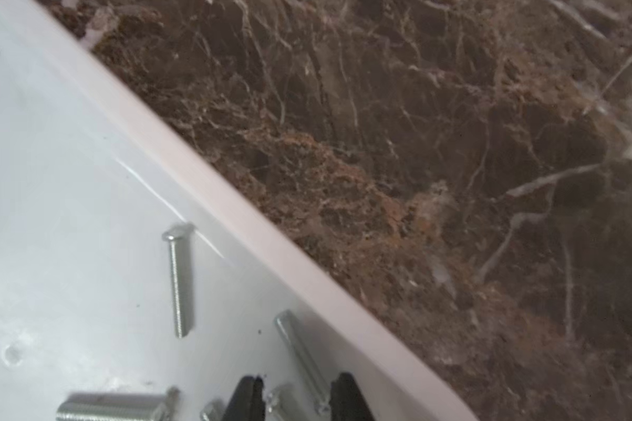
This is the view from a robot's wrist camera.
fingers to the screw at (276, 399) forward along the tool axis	1.7 centimetres
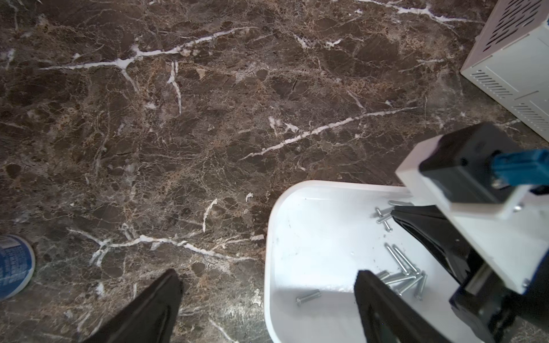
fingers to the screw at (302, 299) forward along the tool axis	8.5 centimetres
